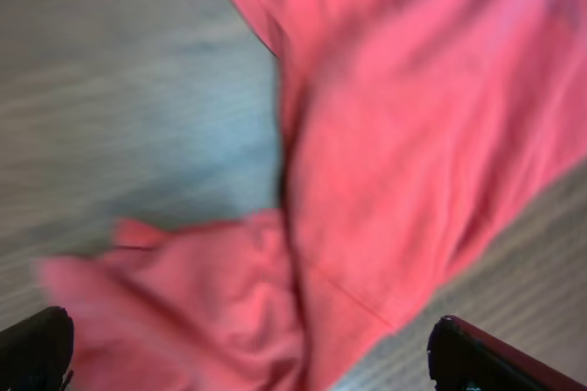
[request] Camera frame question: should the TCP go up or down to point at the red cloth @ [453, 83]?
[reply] up
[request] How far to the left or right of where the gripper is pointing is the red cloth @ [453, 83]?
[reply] right: 113 millimetres
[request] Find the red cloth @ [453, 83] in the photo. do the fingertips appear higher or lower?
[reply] lower
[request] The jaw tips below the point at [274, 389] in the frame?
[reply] no
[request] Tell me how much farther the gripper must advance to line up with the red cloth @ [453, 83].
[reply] ~148 millimetres
